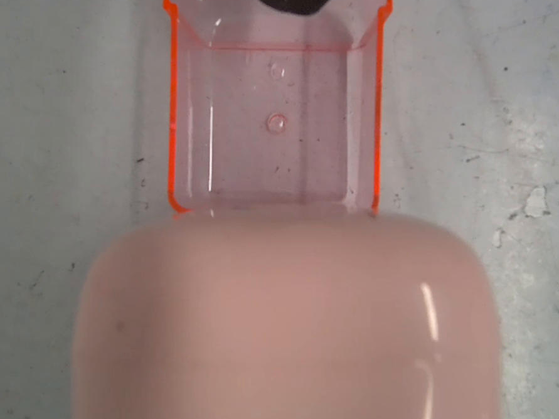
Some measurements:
How far does the spot at pixel (51, 7) lie from the point of view of this shot? (in cm) Leave out the unit. -> 12.4
How far is the spot at pixel (221, 168) from me, looking through this camera? (in cm) Leave out the unit. -> 12.4
Range to the spot at pixel (98, 16)? (in cm) Leave out the unit. -> 12.4
Camera distance of the spot at pixel (516, 309)? (in cm) Leave out the unit. -> 12.5
How long would a straight line from the spot at pixel (279, 44) to the spot at pixel (516, 309) be? (in cm) Leave out the unit. -> 9.9
